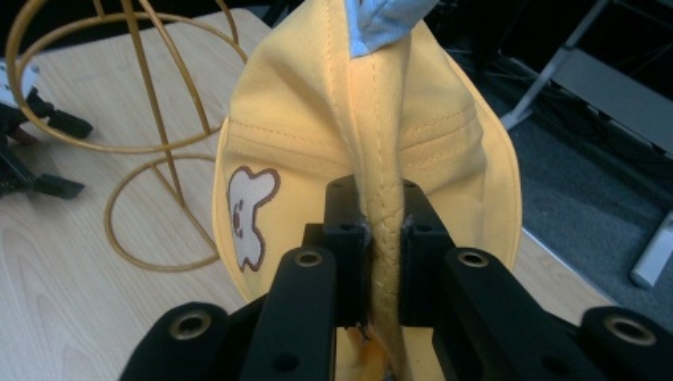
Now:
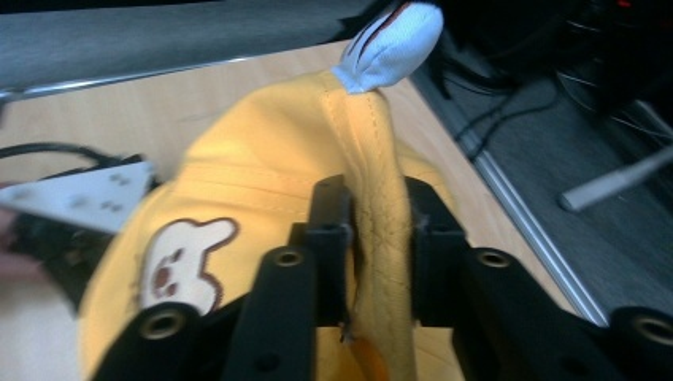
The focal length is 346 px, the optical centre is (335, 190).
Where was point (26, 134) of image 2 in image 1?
out of view
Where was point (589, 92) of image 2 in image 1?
[471, 59]
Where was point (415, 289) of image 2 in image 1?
on the gripper
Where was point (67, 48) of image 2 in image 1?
out of view
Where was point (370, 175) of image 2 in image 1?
moved
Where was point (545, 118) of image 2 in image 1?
hidden
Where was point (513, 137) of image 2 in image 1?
hidden
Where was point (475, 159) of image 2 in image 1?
hidden
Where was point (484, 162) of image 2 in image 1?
hidden
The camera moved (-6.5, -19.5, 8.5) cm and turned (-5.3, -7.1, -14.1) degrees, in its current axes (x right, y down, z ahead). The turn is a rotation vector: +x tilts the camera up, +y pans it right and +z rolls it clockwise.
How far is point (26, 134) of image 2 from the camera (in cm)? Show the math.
Match in image 1: out of view, so can't triangulate
Estimated depth ≈ 37.7 cm
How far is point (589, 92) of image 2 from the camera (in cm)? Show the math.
Match in image 1: (471, 59)
Lens distortion: small
With the camera's turn undone = (471, 59) rotated by (5.3, 7.1, 14.1) degrees = (565, 58)
Disparity in y = 58 - 92 = -34 px
Pixels from centre = 58 - 190 = -132 px
Depth = (focal length * move down - pixels from centre * move ahead) / disparity = (346 * (-19.5) - (-132) * 8.5) / (-34) = (-6747 - (-1122)) / (-34) = -5625 / (-34) = 165.4 cm
